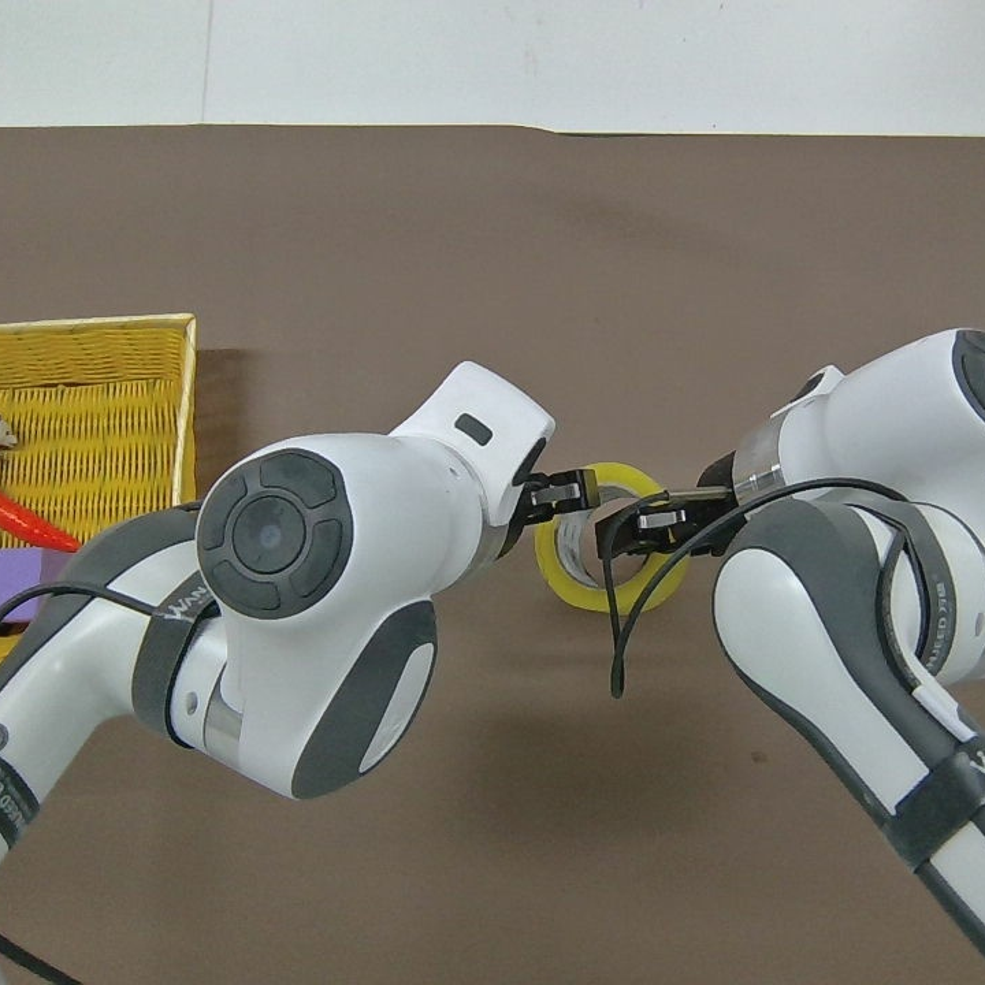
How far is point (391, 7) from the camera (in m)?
0.955
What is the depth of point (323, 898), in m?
0.825
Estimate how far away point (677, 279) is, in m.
0.911
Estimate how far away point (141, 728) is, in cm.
83.7
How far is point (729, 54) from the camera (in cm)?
94.5
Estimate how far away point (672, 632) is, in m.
0.863
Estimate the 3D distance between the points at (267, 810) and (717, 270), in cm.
65.3
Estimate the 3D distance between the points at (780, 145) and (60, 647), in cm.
78.0
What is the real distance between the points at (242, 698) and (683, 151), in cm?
70.9
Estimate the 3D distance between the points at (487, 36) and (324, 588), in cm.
75.6
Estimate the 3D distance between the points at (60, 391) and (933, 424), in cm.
79.2
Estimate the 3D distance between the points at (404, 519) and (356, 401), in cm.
50.4
